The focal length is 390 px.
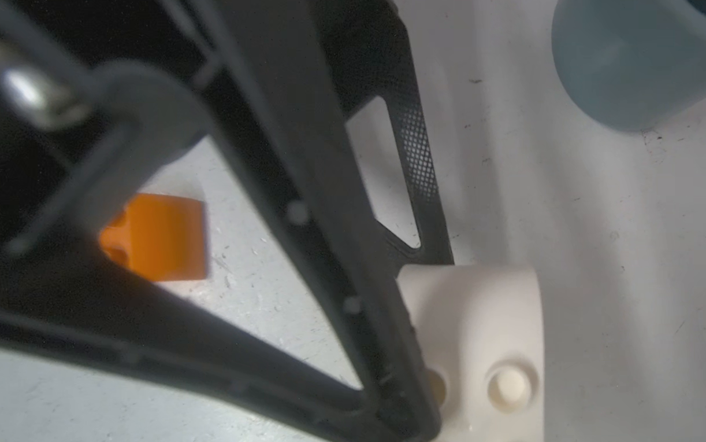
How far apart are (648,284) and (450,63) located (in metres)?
0.14

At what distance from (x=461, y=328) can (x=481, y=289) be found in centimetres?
1.0

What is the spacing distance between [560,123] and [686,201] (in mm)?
74

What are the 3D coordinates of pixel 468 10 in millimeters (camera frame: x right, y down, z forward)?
(55, -90, 184)

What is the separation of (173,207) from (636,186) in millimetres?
209

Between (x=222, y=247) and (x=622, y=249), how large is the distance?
186mm

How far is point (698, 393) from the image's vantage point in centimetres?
15.5

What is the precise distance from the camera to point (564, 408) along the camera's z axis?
0.16 m

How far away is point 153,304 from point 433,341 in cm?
5.0

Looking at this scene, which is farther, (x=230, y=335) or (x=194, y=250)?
(x=194, y=250)

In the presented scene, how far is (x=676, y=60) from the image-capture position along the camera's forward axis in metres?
0.12

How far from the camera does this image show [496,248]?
172mm

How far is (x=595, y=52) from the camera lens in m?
0.14

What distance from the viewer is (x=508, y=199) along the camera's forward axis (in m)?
0.17

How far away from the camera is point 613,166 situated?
6.73 inches

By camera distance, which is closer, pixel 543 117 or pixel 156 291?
pixel 156 291

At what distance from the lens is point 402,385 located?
65 mm

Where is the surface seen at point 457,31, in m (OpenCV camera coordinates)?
(0.050, -0.080, 0.184)

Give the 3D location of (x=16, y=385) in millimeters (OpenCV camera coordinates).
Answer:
(-137, 66, 187)

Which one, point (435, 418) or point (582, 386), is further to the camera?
point (582, 386)

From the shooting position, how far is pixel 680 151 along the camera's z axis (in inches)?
6.65
